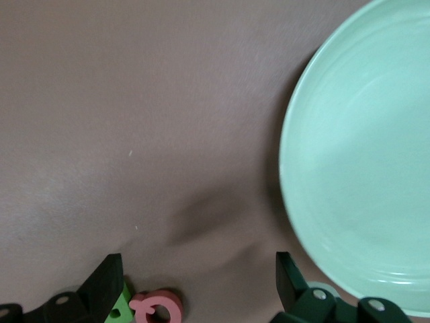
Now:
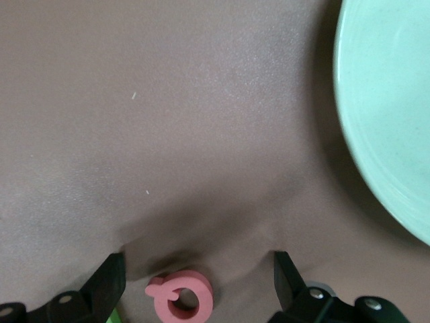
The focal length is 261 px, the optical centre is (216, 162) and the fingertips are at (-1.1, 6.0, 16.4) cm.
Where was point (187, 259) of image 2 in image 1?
[164, 281]
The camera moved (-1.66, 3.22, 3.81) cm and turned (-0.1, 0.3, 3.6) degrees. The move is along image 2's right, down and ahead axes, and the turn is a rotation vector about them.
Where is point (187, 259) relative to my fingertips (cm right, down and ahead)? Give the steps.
Same point in image 1: (164, 281)
Lens distortion: small
Corrected for the turn = (164, 281) rotated by (0.1, -0.3, -3.6) degrees = (170, 284)
Parallax in y = 284 - 259 = 25 px
Pixels from centre = 284 - 162 = 122 px
Depth = (focal length * move down - pixels from centre * move ahead) / parallax = (261 * 3.22 - 122 * 3.81) / 25 = (840.42 - 464.82) / 25 = 375.6 / 25 = 15.0 cm
Right of the camera = (x - centre x) * depth / focal length = (187 - 216) * 15.0 / 261 = -1.7 cm
Down from the camera = (y - centre y) * depth / focal length = (259 - 162) * 15.0 / 261 = 5.6 cm
Offset = (right, down, depth) - fingertips = (-1.7, 5.6, 15.0) - (-1.1, 6.0, 16.4) = (-0.6, -0.4, -1.4) cm
Between the fingers? yes
